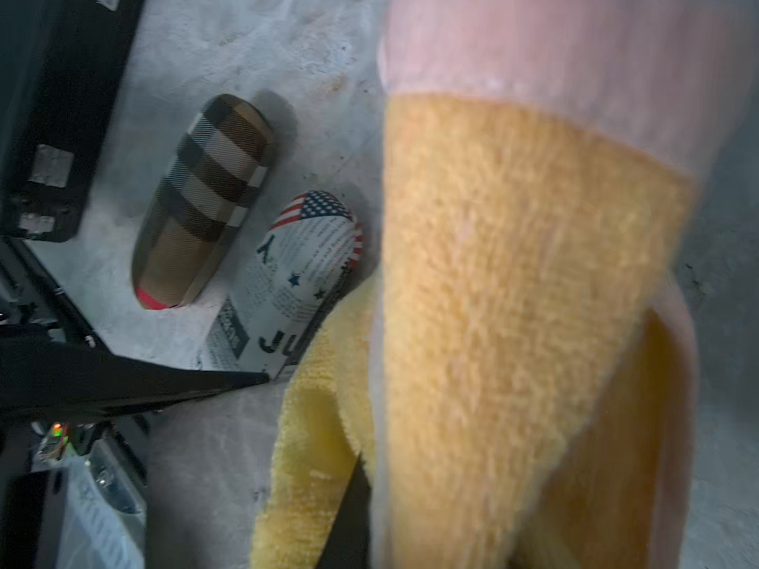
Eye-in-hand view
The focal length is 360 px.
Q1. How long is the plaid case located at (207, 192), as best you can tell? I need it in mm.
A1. around 159 mm

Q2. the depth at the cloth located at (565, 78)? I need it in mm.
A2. 50 mm.

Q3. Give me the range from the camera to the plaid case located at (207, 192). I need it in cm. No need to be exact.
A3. Depth: 25 cm.

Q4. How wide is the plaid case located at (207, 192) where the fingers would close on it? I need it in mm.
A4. Around 60 mm across.

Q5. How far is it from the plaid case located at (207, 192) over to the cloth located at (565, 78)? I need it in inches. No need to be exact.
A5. The distance is about 10 in.

